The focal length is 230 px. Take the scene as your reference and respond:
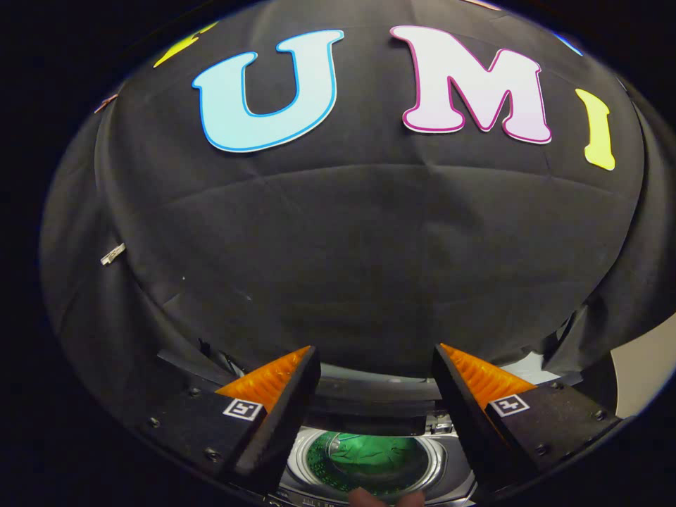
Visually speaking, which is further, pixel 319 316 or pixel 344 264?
pixel 319 316

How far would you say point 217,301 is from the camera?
65.8 cm

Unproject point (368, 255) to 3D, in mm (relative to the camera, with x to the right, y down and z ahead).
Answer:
(67, 6, 504)

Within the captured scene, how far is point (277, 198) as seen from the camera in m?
0.45

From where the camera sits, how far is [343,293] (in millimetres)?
573

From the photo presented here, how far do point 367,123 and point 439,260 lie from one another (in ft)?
1.21

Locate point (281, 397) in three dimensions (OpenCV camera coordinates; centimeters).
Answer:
(-3.1, 7.7, 8.7)

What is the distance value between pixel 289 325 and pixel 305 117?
62.9cm

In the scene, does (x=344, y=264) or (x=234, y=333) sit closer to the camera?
(x=344, y=264)

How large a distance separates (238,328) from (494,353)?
1.02m

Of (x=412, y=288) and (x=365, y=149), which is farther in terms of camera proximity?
(x=412, y=288)

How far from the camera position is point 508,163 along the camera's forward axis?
1.131 feet

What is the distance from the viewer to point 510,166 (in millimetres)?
348

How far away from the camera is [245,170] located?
41.5 centimetres

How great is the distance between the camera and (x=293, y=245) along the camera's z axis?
1.660 feet

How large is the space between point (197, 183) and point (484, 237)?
0.67m

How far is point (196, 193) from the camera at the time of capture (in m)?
0.45

